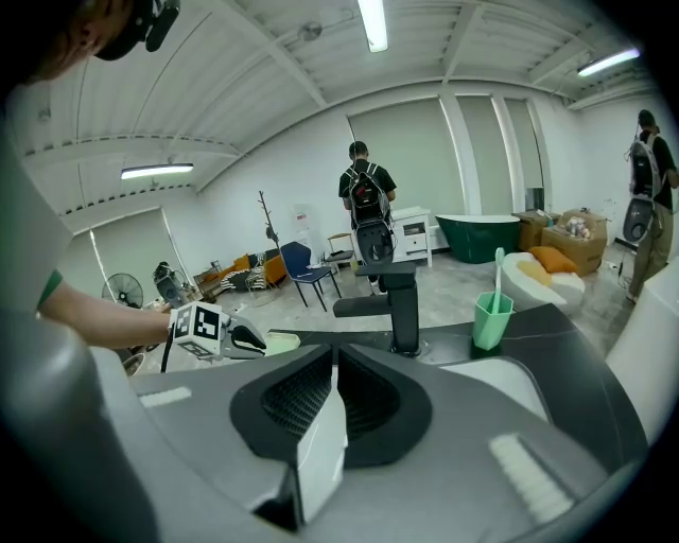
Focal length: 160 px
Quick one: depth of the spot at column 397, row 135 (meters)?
Maybe 1.973 meters.

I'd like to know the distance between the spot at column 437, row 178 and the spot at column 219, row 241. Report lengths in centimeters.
Around 490.4 centimeters, point to point.

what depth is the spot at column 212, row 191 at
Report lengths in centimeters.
311.9 centimeters, roughly.

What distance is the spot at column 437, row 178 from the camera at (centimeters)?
It's 205.9 centimeters away.

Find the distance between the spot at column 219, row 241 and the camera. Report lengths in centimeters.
About 362.9 centimeters from the camera.

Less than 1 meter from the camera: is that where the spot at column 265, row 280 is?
no

